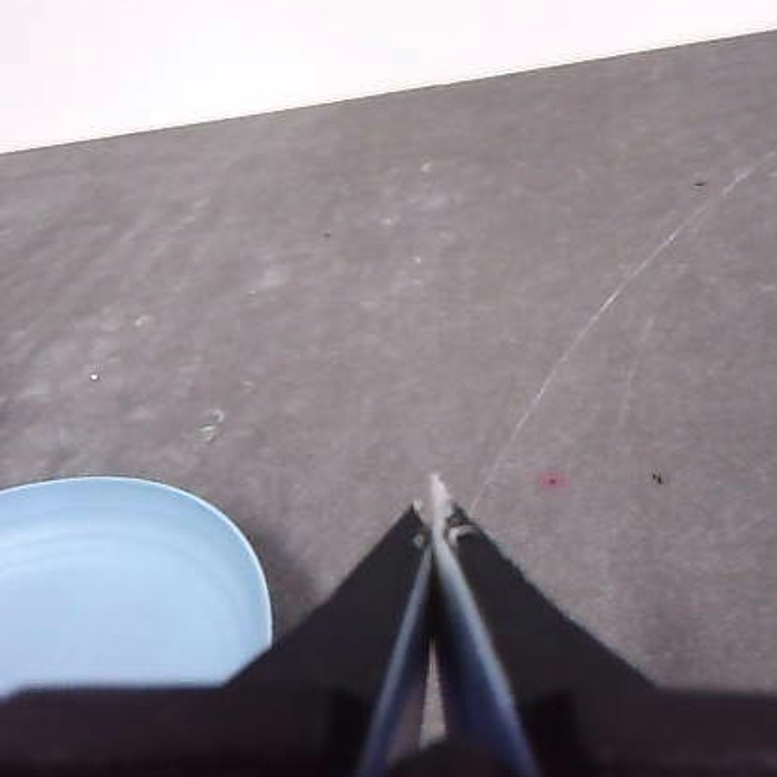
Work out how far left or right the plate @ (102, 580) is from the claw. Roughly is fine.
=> 12 cm left.
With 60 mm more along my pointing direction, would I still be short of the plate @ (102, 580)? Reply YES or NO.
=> YES.
